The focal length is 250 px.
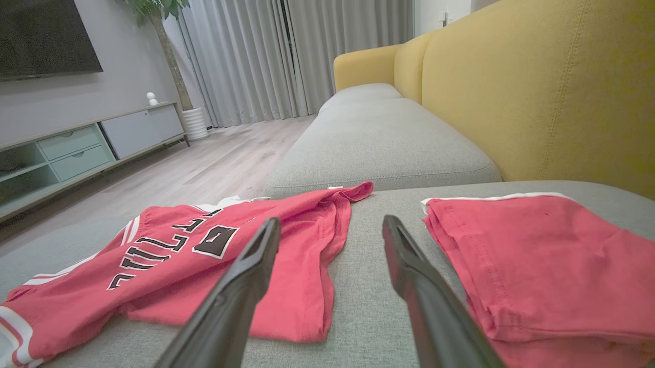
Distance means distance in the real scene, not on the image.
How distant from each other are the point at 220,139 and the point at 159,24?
1.34 metres

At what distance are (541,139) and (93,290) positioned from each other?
724 millimetres

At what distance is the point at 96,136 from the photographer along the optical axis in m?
1.85

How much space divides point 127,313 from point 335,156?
1.677 ft

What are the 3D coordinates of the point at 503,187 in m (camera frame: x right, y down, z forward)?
(0.274, -0.026, 0.390)

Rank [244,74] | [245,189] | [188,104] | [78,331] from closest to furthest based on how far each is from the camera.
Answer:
[78,331]
[245,189]
[188,104]
[244,74]

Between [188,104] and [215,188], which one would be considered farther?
[188,104]

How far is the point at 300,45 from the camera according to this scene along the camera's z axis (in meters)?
3.15

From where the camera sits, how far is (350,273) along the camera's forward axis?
24.3cm

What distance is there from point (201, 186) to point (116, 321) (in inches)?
61.15

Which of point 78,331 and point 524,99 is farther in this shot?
point 524,99

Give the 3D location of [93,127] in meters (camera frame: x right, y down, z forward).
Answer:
(-1.755, -0.582, 1.831)

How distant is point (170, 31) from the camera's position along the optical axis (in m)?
3.08

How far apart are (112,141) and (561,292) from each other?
2625 mm

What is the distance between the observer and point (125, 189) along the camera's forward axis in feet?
6.02

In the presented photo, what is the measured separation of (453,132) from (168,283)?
753 mm

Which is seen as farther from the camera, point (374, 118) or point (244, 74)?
point (244, 74)

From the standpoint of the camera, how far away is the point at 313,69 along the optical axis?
3264 mm

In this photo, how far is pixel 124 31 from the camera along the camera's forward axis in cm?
245.2

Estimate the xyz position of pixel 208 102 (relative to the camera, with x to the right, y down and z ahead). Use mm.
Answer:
(-1712, -1465, 3595)

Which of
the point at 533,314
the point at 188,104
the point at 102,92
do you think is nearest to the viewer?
the point at 533,314

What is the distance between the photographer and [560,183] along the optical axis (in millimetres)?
393

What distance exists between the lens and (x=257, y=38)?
3.15 metres
